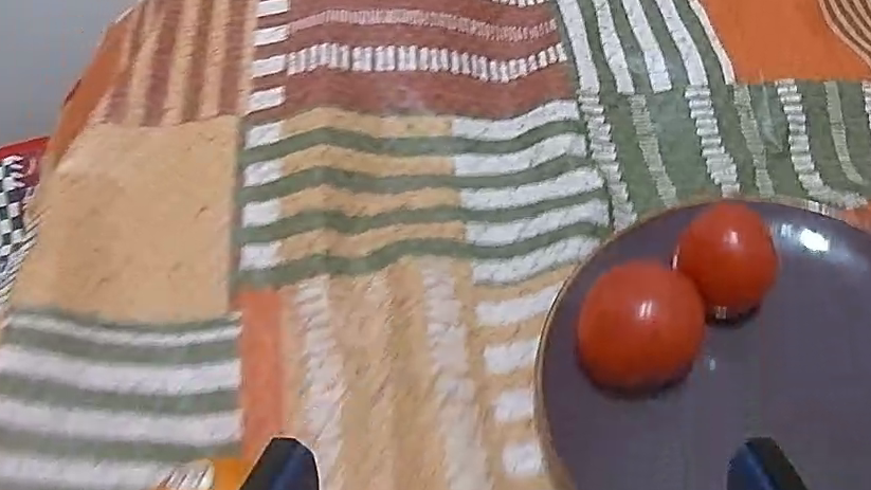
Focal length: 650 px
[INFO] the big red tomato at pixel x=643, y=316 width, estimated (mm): 49
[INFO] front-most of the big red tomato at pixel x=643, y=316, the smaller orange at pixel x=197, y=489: smaller orange
